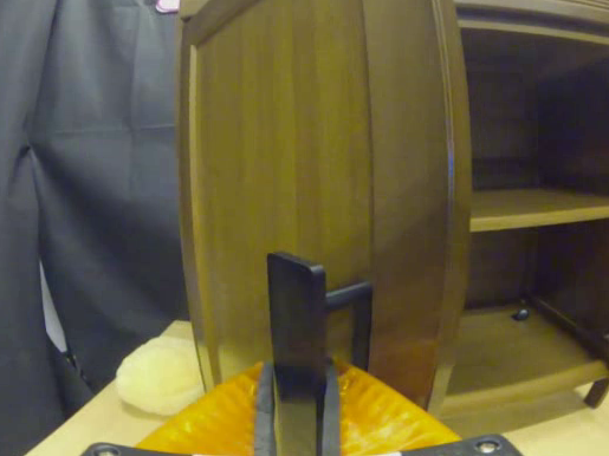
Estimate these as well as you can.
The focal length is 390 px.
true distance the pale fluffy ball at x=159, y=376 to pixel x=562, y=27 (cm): 81
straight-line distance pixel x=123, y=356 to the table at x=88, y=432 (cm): 59
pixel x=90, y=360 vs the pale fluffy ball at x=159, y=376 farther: pixel x=90, y=360
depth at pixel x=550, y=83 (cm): 58
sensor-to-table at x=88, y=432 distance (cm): 46
